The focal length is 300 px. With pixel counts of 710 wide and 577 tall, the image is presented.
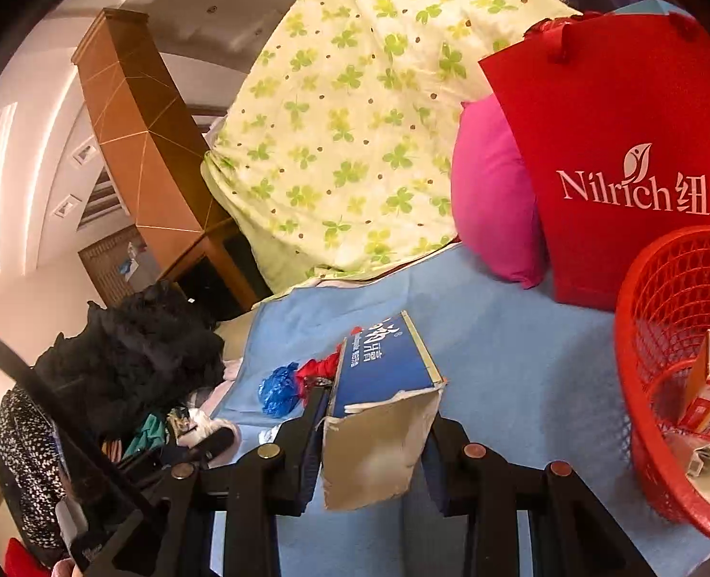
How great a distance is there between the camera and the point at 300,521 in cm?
25.3

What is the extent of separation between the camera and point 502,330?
366mm

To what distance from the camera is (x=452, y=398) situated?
12.37 inches

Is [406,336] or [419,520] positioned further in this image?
[419,520]

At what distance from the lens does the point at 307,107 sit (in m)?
0.979

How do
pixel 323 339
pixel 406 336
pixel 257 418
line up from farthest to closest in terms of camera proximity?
pixel 323 339
pixel 257 418
pixel 406 336

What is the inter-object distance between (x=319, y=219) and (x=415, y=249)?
386mm

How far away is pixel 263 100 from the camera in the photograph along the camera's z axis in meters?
1.010

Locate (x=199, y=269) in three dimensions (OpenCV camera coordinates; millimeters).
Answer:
(-679, -97, 1159)

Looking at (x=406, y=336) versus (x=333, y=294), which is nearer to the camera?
(x=406, y=336)

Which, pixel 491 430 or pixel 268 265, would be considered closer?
pixel 491 430

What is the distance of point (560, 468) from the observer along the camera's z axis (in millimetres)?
54

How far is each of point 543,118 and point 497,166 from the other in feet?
0.649

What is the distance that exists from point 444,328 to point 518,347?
0.133 meters

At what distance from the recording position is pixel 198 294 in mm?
1222

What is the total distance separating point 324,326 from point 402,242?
1.246 feet

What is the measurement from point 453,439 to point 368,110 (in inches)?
43.23

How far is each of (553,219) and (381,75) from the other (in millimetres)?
916

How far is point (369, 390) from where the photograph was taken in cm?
9.2

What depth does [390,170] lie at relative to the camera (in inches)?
38.90

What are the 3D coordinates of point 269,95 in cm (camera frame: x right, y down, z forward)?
(-36.0, -80.6, 99.6)

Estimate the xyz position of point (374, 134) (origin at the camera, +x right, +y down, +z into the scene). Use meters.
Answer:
(0.064, -0.558, 0.961)

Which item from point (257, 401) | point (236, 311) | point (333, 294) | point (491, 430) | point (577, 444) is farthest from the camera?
point (236, 311)
